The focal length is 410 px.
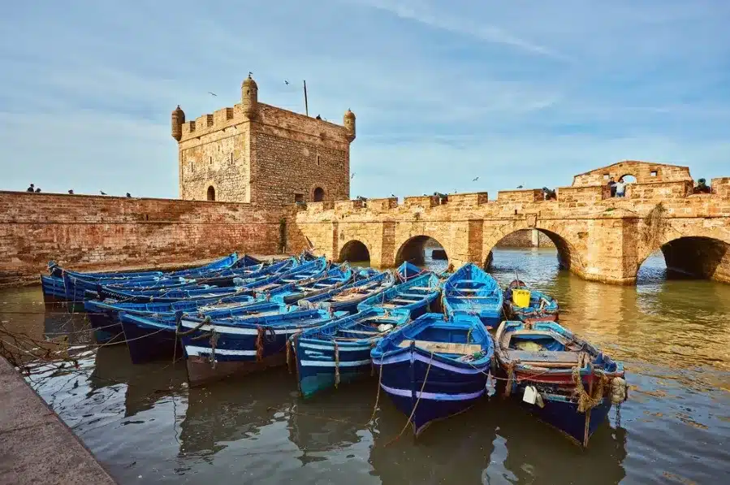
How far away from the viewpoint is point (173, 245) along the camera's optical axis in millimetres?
22141

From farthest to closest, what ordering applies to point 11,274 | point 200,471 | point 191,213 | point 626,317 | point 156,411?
point 191,213
point 11,274
point 626,317
point 156,411
point 200,471

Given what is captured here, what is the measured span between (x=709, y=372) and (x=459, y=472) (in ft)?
20.3

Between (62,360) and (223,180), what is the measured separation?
1935 cm

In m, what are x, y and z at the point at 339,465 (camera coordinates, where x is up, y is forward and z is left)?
(-2.88, 5.32, 0.33)

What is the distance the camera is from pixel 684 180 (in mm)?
15539

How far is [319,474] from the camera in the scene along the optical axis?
512 centimetres

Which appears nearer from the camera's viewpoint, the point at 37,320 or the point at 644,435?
the point at 644,435

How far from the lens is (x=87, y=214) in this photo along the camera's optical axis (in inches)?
755

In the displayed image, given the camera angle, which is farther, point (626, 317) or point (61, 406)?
point (626, 317)

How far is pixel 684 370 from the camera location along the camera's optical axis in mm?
8094

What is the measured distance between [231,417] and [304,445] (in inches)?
57.0

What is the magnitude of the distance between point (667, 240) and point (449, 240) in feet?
28.2

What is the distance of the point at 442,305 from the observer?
10.6m

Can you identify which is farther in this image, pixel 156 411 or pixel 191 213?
pixel 191 213

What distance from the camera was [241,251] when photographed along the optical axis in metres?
25.0

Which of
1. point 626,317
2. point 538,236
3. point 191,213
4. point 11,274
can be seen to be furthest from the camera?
point 538,236

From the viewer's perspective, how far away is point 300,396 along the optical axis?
23.3ft

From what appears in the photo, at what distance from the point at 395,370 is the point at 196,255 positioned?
19.6 m

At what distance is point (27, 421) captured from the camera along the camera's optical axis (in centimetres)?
352

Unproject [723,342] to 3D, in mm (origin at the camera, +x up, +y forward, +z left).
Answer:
(-2369, 9797, -8494)

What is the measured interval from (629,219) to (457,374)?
13896mm

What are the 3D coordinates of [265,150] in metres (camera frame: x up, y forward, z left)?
(5.70, 25.67, 6.21)
